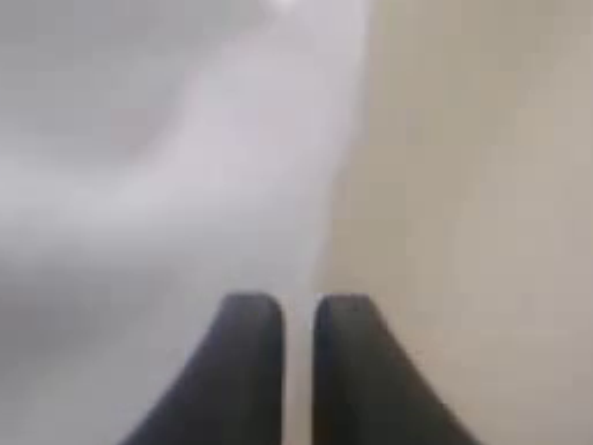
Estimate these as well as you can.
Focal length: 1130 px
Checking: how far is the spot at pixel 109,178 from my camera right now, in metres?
0.15 metres
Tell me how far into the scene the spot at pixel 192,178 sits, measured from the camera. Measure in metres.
0.16 metres
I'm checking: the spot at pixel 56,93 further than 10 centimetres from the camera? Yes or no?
yes
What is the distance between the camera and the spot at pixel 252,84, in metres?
0.17 metres
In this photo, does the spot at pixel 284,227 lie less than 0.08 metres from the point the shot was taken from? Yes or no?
no
